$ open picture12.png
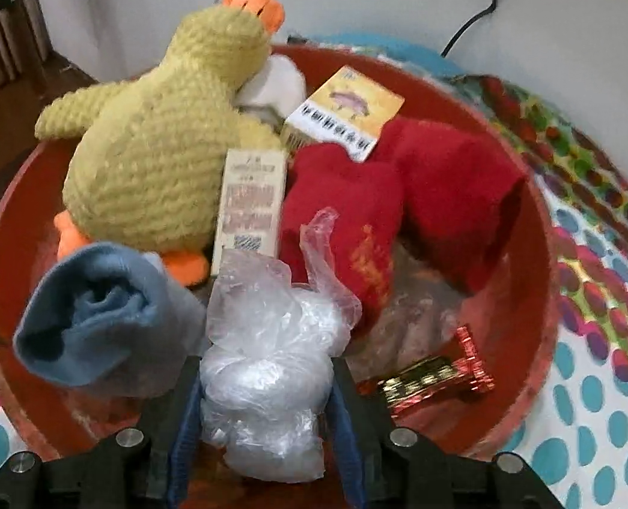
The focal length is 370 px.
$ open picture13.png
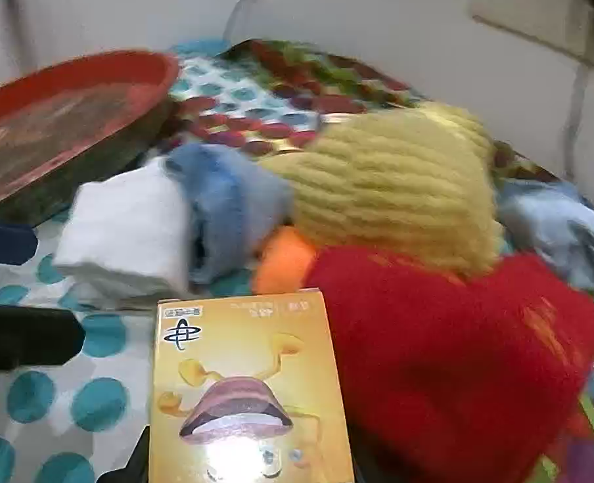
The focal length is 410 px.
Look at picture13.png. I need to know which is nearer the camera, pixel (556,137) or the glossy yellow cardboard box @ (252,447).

glossy yellow cardboard box @ (252,447)

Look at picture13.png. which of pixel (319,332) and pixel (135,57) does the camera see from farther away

pixel (135,57)

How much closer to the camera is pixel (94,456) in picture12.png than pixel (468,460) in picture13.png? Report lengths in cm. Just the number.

2.6

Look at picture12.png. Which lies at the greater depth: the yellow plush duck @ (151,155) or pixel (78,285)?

yellow plush duck @ (151,155)

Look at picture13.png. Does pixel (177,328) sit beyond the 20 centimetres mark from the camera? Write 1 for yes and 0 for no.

0

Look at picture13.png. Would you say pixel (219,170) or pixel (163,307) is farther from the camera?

pixel (219,170)

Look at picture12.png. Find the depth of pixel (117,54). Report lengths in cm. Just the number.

100.5

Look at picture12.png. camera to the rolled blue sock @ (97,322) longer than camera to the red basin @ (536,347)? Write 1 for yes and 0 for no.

0

